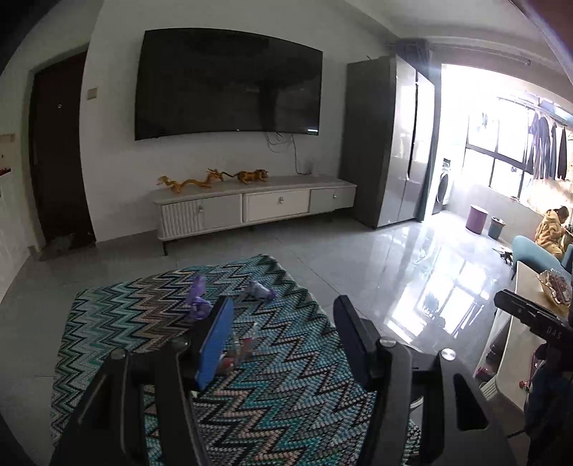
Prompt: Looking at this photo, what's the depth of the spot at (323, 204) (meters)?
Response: 2.00

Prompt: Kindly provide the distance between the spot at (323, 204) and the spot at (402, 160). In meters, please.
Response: 0.93

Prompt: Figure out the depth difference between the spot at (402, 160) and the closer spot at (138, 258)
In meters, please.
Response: 0.48

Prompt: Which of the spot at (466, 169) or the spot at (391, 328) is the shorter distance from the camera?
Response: spot at (391, 328)

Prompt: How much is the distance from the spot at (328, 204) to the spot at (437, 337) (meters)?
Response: 1.49

